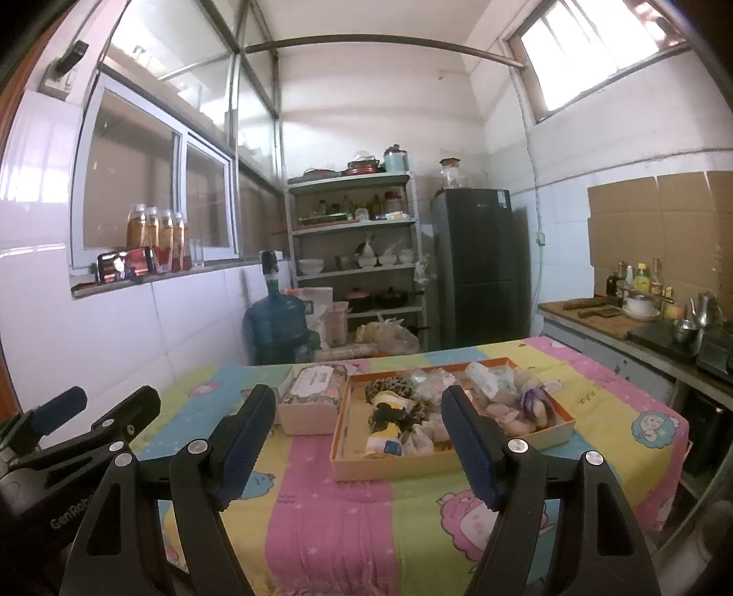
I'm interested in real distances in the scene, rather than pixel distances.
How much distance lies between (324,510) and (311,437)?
0.138m

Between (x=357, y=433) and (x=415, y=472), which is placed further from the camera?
(x=357, y=433)

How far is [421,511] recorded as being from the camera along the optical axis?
22.1 centimetres

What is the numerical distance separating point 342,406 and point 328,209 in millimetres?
2216

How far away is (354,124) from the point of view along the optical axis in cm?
223.7

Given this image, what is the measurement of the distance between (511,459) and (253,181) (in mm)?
2075

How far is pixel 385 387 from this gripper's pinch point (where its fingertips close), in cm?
29.0

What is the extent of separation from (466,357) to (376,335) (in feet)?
2.646

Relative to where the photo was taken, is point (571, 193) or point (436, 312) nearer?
point (571, 193)

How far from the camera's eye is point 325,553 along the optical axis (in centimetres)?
18.3

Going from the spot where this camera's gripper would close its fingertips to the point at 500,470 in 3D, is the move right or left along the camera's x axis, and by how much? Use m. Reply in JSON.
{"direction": "right", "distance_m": 0.041}

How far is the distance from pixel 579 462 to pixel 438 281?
7.866 ft

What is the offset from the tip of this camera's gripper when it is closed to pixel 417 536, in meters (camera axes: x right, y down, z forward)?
(0.050, 0.163, 0.063)

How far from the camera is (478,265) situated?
1964 millimetres

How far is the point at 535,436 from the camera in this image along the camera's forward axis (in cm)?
25.5

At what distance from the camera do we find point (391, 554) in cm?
17.6

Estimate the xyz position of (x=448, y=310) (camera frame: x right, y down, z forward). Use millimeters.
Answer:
(689, -27, 2157)

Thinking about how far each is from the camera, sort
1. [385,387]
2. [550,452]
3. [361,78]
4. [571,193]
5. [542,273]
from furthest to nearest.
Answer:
[361,78], [542,273], [571,193], [385,387], [550,452]

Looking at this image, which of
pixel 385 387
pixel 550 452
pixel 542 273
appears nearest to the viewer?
pixel 550 452

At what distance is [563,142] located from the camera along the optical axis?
1.245m

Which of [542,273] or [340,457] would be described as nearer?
[340,457]

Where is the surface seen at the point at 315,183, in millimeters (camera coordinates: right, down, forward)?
(-346, -1006, 2002)

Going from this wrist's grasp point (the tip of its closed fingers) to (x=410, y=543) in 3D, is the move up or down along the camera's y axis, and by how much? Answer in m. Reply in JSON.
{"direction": "down", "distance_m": 0.166}

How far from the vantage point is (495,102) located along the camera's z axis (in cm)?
184.9

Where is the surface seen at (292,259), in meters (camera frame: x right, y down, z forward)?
(-0.516, -0.410, 2.087)

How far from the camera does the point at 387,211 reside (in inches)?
90.69

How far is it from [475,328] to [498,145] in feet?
5.689
